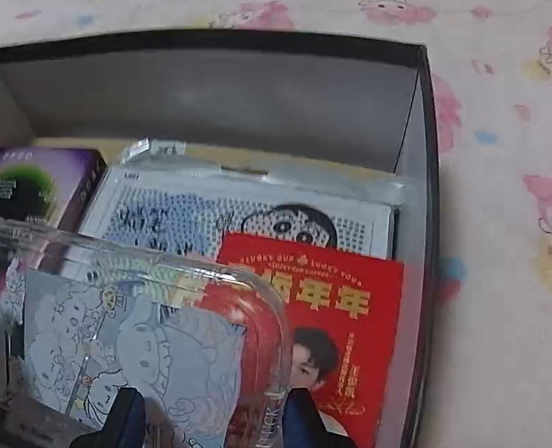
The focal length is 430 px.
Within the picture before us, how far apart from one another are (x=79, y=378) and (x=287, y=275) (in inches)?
4.25

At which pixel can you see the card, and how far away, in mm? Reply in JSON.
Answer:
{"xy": [328, 327], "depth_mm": 184}

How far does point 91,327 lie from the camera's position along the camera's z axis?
0.387 feet

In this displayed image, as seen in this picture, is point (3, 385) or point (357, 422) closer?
point (3, 385)

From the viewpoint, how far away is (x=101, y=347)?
116 millimetres

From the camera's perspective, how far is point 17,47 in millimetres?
236

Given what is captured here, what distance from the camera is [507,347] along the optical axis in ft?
0.634

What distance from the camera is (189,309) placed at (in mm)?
110

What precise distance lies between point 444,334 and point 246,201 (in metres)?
0.124

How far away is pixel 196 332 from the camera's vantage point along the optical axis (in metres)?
0.108

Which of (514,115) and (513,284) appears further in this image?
(514,115)

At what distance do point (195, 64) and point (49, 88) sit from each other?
11.5 centimetres

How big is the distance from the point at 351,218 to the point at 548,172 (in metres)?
0.161

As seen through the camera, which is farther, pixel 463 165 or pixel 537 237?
pixel 463 165

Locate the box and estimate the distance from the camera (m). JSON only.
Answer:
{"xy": [422, 106], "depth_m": 0.191}

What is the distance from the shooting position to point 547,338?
192mm

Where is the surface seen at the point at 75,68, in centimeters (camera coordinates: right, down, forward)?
(-12.4, -10.6, 24.5)

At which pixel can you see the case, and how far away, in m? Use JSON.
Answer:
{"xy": [113, 334], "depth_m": 0.115}

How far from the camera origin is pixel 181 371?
10.7 centimetres

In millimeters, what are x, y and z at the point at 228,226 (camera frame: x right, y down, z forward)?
(-24, 1, 218)
